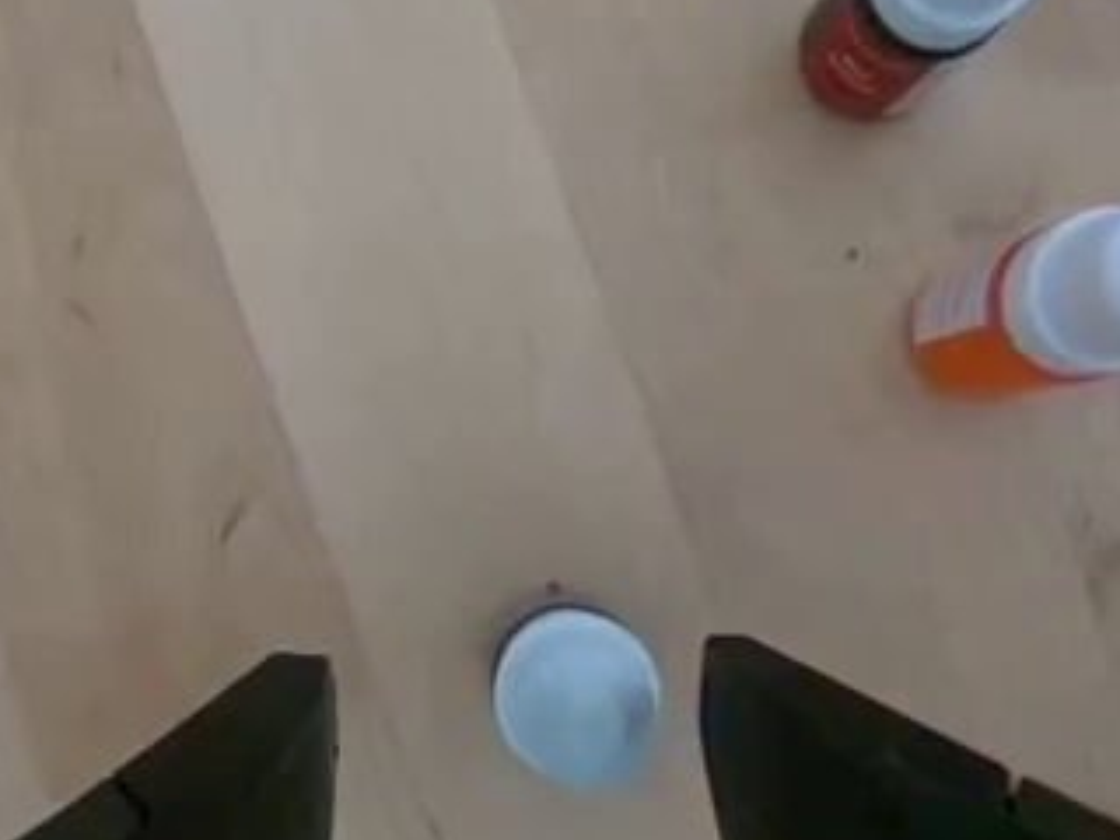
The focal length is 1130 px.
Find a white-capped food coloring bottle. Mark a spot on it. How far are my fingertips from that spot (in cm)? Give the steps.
Where the fingertips would meet: pixel (520, 679), depth: about 10.9 cm
White-capped food coloring bottle: pixel (579, 691), depth: about 11.3 cm
Forward = object depth - fingertip depth = 11.3 - 10.9 = 0.4 cm
Right of the fingertips: about 0.6 cm
Down from the fingertips: about 0.2 cm
Distance = sqrt(forward^2 + right^2 + down^2) = sqrt(0.4^2 + 0.6^2 + 0.2^2) = 0.7 cm
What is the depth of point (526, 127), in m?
0.152
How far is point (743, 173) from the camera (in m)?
0.150
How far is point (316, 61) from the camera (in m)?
0.154
